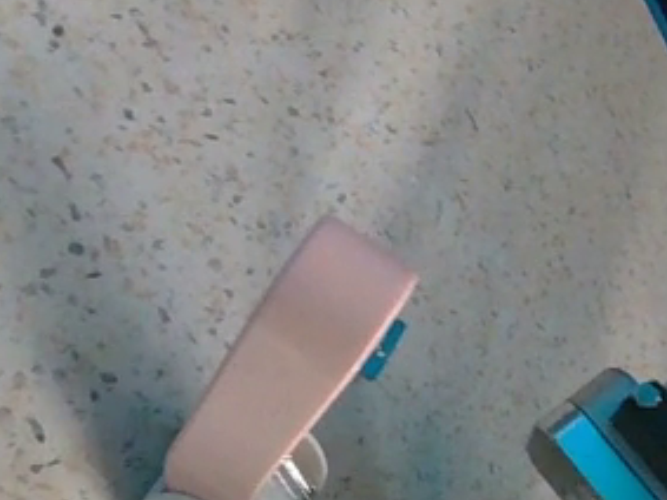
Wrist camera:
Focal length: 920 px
### In this picture, how far from the camera is the surface at [45, 484]? Answer in a sentence.
It's roughly 15.3 cm from the lens.

### Please estimate how far the surface at [144, 71] lies from the surface at [628, 112]. Tell me briefly.
Around 27.4 cm, point to point.

### How far is the surface at [317, 432] from where the picture was taken? Tell me briefly.
About 20.7 cm from the camera.

### Which is closest to the camera between the surface at [628, 112] and the surface at [144, 71]? Tell me briefly.
The surface at [144, 71], by the look of it.

### How far does the camera sit from the surface at [371, 258]? Tell me briefly.
Approximately 12.1 cm.

### Please estimate how far the surface at [45, 484] lies from the surface at [317, 432]. Tell me briefly.
7.0 cm or so.

